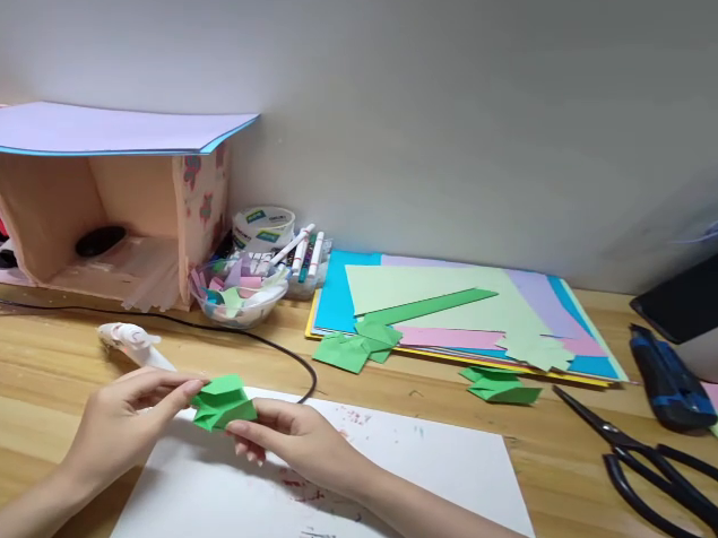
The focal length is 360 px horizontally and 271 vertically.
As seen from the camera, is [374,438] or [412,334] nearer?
[374,438]

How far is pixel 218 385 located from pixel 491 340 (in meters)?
0.32

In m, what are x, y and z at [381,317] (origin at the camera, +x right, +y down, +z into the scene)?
(0.025, 0.076, 0.457)

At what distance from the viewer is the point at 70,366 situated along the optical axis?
0.29 meters

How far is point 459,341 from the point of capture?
17.73 inches

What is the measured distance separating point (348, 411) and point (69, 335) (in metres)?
0.33

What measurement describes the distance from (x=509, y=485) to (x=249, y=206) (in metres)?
0.49

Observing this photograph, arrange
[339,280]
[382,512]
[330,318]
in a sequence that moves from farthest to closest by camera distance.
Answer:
[339,280]
[330,318]
[382,512]

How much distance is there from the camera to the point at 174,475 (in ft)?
0.77

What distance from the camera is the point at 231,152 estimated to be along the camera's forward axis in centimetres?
45.3

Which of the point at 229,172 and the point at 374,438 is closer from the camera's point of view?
the point at 374,438

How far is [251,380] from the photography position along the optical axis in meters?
0.34

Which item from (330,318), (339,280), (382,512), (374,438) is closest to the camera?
(382,512)

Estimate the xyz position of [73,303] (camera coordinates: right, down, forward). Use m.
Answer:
(-0.356, 0.049, 0.370)

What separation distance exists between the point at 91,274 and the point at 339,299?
348 millimetres

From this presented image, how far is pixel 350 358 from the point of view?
1.310 feet

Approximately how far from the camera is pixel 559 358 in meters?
0.46

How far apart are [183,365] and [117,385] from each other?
0.14 metres

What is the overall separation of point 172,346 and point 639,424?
46.0 centimetres

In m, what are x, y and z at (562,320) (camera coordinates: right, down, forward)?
(0.222, 0.086, 0.532)

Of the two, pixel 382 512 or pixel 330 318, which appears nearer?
pixel 382 512

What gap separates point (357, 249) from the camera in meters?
0.57

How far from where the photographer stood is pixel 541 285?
591mm
